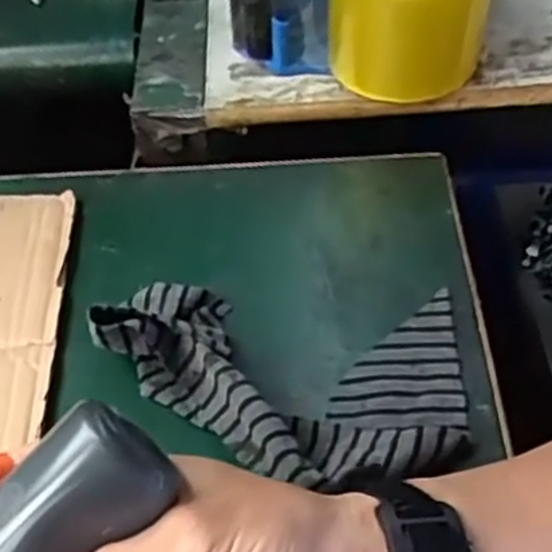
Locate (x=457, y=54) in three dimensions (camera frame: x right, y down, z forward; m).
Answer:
(0.120, -0.145, 0.586)

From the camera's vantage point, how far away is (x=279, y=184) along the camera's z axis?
571 millimetres

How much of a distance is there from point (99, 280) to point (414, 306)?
0.192 m

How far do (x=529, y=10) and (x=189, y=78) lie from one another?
25.3 centimetres

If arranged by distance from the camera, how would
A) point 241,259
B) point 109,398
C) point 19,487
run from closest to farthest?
1. point 19,487
2. point 109,398
3. point 241,259

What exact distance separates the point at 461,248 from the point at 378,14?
0.155 m

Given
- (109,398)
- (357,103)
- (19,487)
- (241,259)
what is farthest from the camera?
(357,103)

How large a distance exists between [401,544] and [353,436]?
0.430 feet

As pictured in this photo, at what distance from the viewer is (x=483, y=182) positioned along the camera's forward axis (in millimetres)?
864

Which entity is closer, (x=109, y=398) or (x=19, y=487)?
(x=19, y=487)

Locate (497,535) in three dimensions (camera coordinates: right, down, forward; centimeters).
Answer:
(8.6, 10.1, 32.0)

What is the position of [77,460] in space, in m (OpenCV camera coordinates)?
(-0.063, 0.059, 0.260)

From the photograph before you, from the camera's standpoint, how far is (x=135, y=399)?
45.7 centimetres

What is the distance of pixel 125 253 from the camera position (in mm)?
532

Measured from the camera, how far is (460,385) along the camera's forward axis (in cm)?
45.7

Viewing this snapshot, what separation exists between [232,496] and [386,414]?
0.570ft

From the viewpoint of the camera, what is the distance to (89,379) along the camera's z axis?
469mm

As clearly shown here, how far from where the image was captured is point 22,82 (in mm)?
682

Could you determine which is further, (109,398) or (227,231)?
(227,231)

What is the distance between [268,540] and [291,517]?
15 millimetres

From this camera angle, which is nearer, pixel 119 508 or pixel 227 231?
pixel 119 508

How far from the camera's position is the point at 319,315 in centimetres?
49.5

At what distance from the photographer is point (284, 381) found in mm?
461
